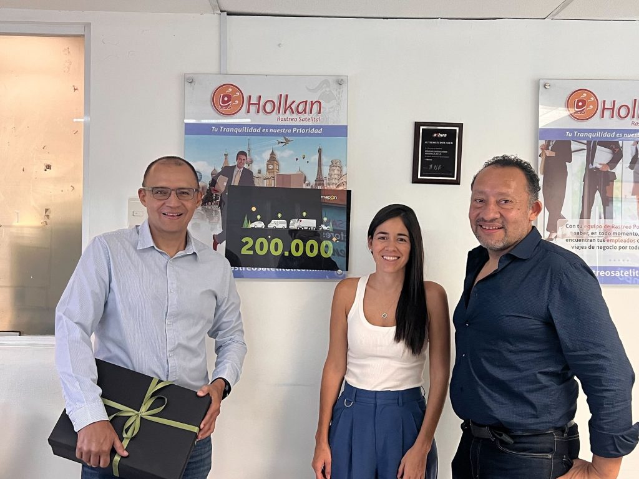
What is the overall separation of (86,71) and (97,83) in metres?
0.09

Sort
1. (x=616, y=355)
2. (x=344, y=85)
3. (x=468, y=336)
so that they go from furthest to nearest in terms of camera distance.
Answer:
(x=344, y=85)
(x=468, y=336)
(x=616, y=355)

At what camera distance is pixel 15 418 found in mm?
2412

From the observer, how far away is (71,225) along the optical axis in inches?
97.7

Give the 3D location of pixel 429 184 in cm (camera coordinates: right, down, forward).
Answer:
(48, -24, 243)

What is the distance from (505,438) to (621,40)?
1839mm

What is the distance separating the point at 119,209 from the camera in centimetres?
241

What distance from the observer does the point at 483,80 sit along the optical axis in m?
2.43

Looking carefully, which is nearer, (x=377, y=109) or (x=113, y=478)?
(x=113, y=478)

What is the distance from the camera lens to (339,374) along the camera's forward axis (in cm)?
211

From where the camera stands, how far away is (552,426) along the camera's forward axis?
5.27 ft

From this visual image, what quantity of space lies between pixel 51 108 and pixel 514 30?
2.07 meters

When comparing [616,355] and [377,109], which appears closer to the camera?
[616,355]

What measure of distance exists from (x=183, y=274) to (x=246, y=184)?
0.67 meters

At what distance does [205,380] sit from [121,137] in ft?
3.77

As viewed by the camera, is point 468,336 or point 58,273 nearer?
point 468,336

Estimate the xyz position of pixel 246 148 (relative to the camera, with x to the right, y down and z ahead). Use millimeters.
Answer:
(-315, -396, 2414)

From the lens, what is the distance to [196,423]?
164cm

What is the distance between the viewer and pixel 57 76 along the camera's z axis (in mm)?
2488

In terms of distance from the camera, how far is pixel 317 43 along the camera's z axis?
2.43 m

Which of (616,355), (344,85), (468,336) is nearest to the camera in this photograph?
(616,355)

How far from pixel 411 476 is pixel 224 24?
194cm

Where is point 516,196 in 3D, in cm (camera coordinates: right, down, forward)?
(60, -13, 169)
